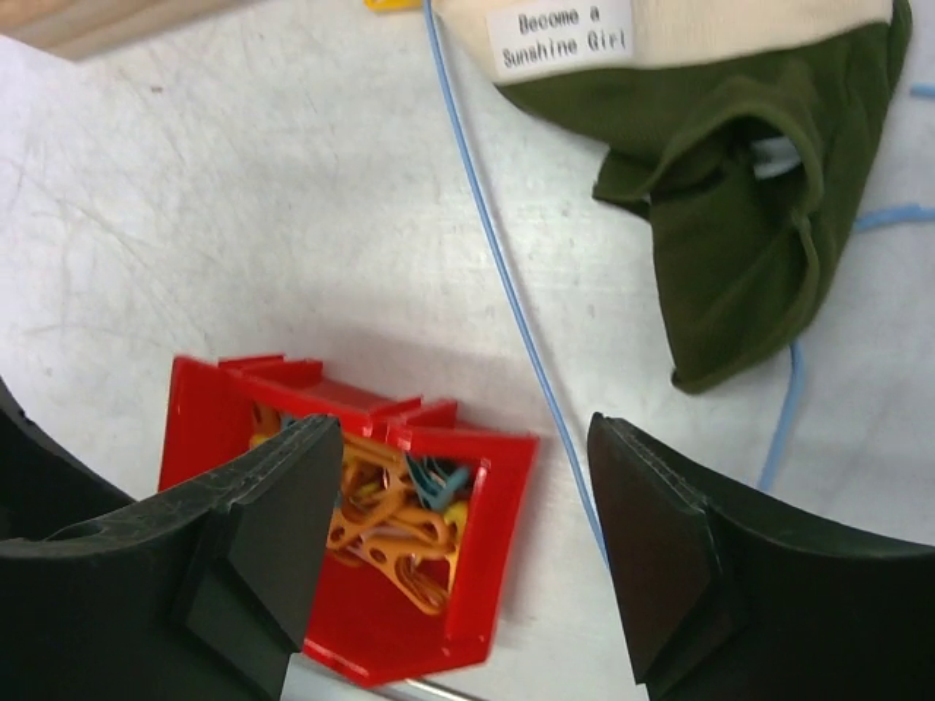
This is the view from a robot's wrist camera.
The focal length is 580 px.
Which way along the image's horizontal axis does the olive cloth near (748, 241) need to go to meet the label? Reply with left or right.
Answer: Left.
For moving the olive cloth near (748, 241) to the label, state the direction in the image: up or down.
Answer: Up.
